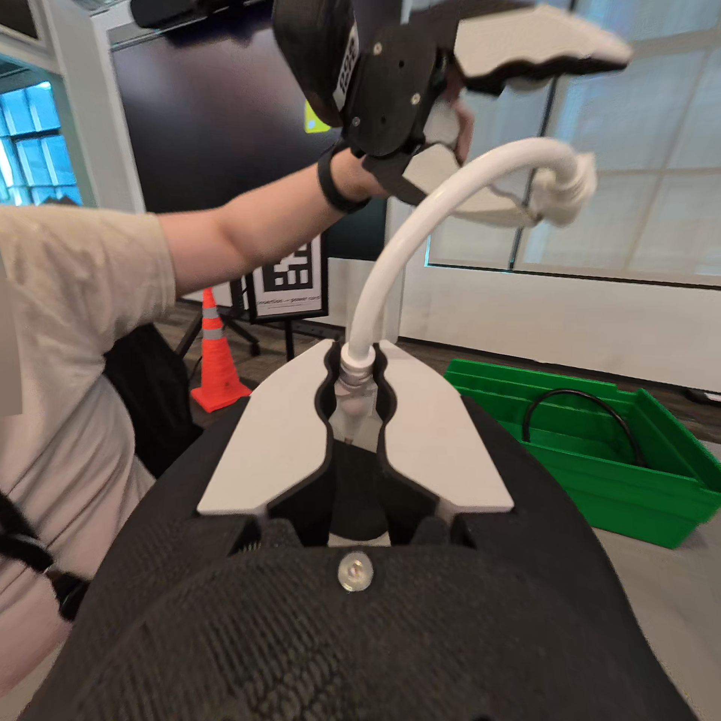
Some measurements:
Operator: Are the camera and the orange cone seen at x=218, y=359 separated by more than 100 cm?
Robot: yes
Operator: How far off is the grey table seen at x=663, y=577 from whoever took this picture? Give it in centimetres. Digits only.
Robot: 30.2
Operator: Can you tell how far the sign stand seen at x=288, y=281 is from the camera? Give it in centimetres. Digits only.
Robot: 89.7
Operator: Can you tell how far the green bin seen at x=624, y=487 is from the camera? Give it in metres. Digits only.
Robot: 0.313
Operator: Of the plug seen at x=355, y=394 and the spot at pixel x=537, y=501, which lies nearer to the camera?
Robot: spot at pixel x=537, y=501
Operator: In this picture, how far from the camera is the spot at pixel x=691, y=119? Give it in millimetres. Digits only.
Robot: 1861
